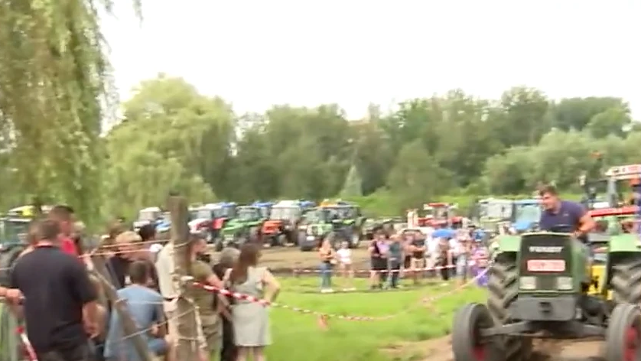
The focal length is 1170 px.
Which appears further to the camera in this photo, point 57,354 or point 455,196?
point 455,196

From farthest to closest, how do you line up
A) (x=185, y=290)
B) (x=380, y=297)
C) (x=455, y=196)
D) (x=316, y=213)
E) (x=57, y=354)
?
(x=455, y=196) > (x=316, y=213) > (x=380, y=297) > (x=185, y=290) > (x=57, y=354)

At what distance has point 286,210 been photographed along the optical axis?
47957 mm

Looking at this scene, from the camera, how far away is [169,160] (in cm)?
6035

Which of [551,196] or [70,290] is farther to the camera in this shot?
[551,196]

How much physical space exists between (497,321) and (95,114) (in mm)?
4658

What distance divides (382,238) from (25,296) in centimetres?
2025

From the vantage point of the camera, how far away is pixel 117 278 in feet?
43.2

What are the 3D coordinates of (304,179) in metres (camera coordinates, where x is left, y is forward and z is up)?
(1.00, 76.61, 0.05)

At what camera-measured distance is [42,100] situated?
11174 mm

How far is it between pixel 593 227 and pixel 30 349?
8.00 metres

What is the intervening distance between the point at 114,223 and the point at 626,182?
412 inches

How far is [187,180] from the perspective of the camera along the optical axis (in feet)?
201

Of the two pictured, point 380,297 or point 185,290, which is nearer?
point 185,290

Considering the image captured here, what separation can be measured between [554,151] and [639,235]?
63147 mm

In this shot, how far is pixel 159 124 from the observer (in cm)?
6507

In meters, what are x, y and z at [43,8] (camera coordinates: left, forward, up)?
(2.48, 10.78, 1.53)

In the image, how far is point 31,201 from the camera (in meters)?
11.9

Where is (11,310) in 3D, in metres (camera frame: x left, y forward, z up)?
(2.25, 8.57, -0.95)

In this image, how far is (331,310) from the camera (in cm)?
2046

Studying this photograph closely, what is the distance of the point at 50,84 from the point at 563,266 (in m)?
5.41

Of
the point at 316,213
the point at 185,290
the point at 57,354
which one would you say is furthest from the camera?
the point at 316,213

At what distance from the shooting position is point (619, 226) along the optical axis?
17.7 m
